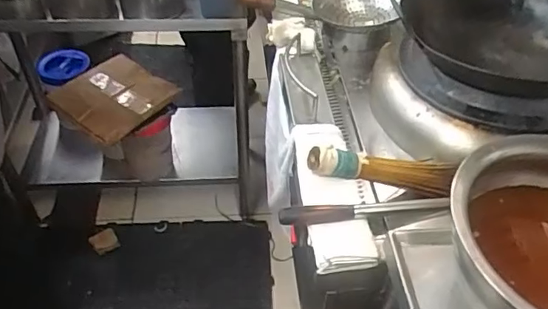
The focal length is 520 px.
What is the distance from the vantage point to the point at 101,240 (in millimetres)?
1729

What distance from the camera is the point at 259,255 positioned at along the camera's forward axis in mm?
1791

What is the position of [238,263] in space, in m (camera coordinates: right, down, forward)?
(-0.118, 0.367, 1.766)

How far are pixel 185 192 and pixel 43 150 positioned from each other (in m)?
0.503

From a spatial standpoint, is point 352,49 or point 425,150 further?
point 352,49

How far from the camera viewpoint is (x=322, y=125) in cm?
100.2

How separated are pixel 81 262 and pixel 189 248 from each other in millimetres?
352

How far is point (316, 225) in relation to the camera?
2.773ft

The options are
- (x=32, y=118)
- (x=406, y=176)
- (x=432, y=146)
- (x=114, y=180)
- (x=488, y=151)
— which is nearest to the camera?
(x=488, y=151)

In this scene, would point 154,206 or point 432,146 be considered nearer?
point 432,146

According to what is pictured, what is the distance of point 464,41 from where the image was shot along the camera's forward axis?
1172 mm

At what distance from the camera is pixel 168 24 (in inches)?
50.01

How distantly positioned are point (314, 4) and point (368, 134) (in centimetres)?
48.4

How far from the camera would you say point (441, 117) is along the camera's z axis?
40.48 inches

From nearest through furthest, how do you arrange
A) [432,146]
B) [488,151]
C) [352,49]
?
[488,151], [432,146], [352,49]

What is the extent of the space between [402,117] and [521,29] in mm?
354

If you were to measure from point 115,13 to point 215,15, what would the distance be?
249 millimetres

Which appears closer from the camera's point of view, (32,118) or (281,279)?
(281,279)

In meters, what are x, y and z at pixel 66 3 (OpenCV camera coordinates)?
(-0.513, -0.372, 1.293)

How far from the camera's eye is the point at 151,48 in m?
2.574

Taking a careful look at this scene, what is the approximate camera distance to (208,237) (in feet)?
6.047

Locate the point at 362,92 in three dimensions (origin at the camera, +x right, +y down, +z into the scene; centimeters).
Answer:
(21.0, -14.9, 125.0)

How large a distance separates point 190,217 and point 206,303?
35.1cm
